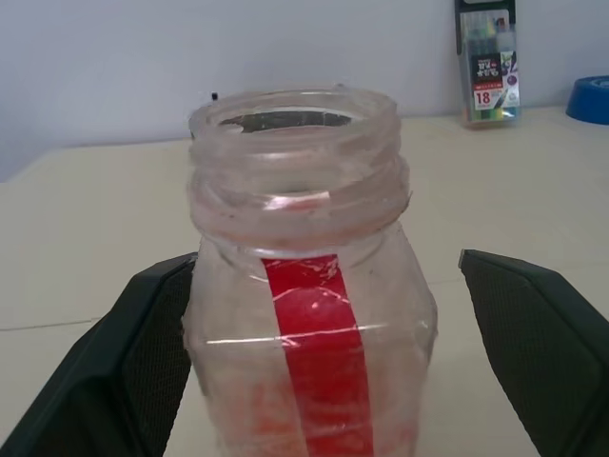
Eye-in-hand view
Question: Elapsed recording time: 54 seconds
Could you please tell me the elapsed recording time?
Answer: 54 seconds

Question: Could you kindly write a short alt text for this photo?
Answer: A clear plastic jar with a red stripe stands between two black gripper fingers above a pale tabletop.

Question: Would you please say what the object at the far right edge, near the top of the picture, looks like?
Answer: It is a blue, rounded object that looks like a roll of tape.

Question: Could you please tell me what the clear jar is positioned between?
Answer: Two black gripper fingers

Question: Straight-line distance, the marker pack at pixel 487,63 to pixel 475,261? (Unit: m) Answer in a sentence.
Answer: The segment joining the marker pack at pixel 487,63 and pixel 475,261 has a length of 0.518 m.

